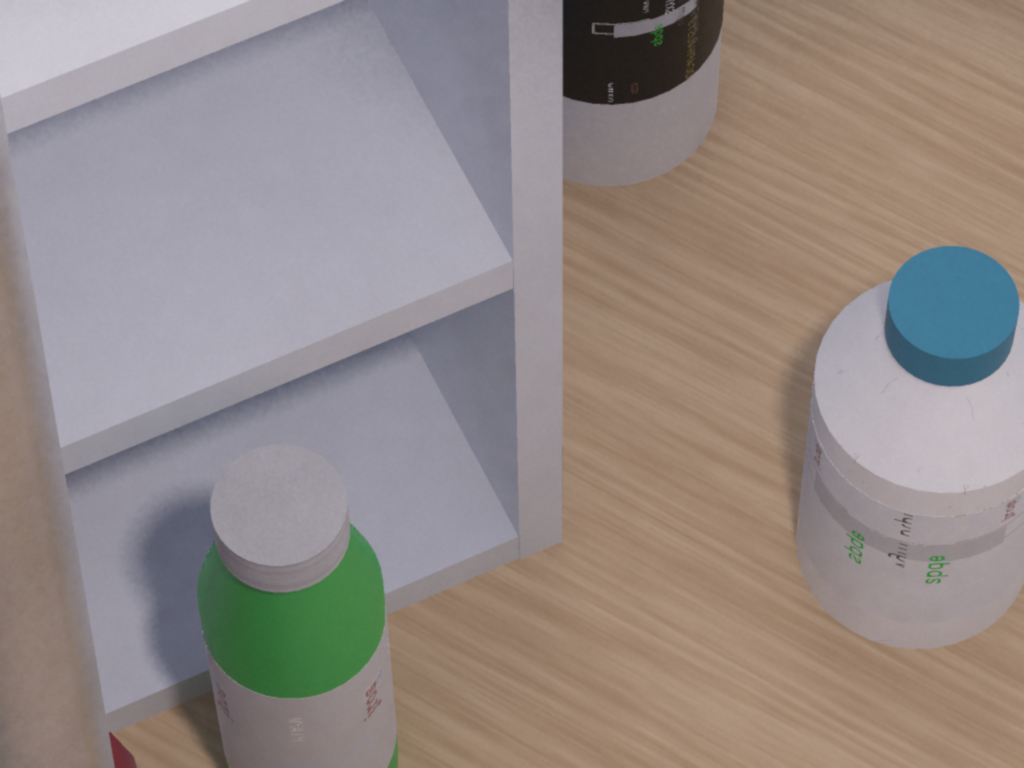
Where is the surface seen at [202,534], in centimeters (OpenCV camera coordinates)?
(-7.8, 3.8, 100.3)

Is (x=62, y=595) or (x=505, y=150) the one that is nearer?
(x=62, y=595)

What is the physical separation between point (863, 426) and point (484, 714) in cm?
13.2

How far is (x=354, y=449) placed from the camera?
1015 millimetres

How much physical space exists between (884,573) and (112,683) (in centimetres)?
19.2

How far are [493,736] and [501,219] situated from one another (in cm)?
16.6

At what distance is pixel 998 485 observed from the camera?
928 mm

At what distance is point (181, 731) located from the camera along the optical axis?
99.0cm

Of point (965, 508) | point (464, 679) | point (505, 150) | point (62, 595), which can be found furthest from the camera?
point (464, 679)

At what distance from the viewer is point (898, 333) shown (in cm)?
90.5

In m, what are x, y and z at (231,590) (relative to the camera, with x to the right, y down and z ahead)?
(-0.062, 0.046, 0.882)

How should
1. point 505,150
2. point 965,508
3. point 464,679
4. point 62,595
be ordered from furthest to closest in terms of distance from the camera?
point 464,679
point 965,508
point 505,150
point 62,595

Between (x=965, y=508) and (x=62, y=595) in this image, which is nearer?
(x=62, y=595)

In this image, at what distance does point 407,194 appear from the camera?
89.3 centimetres

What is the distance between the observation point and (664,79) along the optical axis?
102.8 cm

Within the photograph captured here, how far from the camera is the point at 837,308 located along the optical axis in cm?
104.8

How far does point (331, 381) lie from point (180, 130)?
0.138 meters

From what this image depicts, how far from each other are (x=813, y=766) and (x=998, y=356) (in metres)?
0.132

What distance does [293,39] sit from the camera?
35.99 inches

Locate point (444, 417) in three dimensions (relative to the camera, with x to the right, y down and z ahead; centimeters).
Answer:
(-1.7, 0.9, 101.9)

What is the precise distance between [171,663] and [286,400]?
0.079 meters

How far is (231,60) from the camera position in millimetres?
912

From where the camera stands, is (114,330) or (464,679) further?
(464,679)
